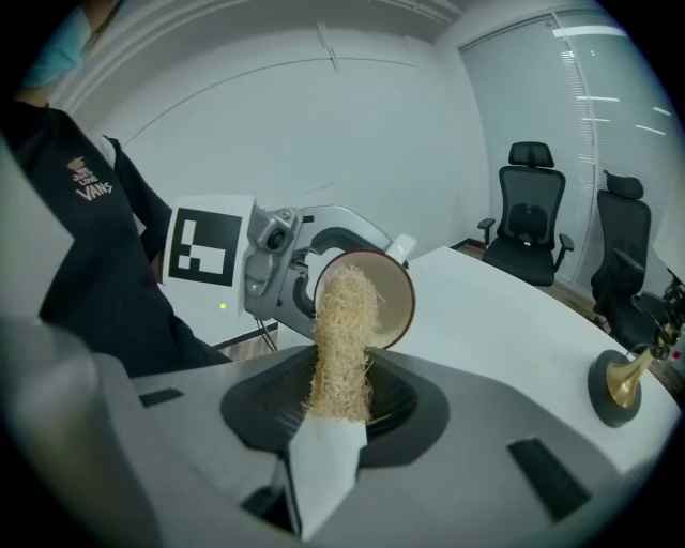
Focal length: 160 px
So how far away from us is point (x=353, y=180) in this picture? 1204 millimetres
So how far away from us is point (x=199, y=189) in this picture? 933 millimetres
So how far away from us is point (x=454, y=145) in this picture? 1247 millimetres
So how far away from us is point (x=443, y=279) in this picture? 394 millimetres
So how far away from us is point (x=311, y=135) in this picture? 995 millimetres
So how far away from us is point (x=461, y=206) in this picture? 1556 millimetres
